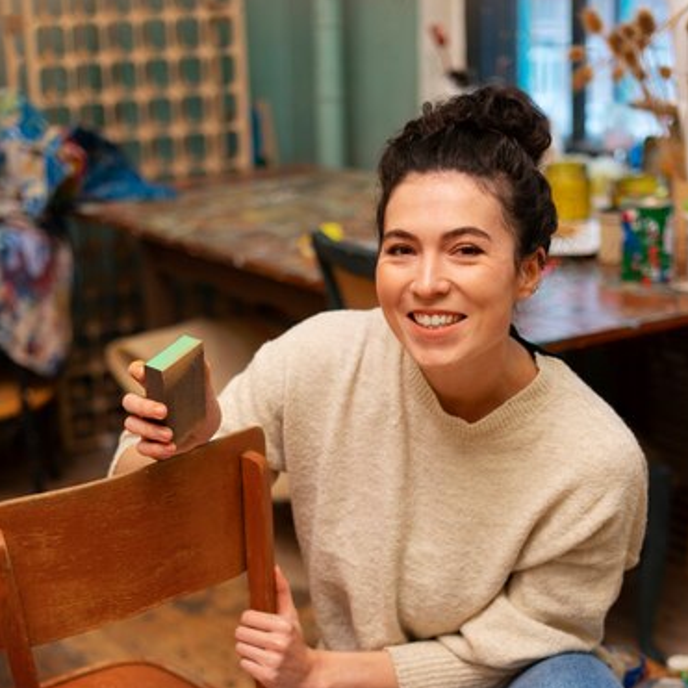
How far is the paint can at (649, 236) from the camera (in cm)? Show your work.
Endpoints: (647, 200), (646, 282)
Real size ≈ 14.1 cm
Apparent size = √((647 - 646)² + (282 - 200)²) = 82 px
Focal length ≈ 1310 px
Distance = focal length · real size / apparent size = 1310 · 14.1 / 82 = 225.3 cm
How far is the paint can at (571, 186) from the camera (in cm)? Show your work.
Endpoints: (563, 157), (580, 222)
Real size ≈ 13.2 cm
Apparent size = √((580 - 563)² + (222 - 157)²) = 67 px
Distance = focal length · real size / apparent size = 1310 · 13.2 / 67 = 258.1 cm
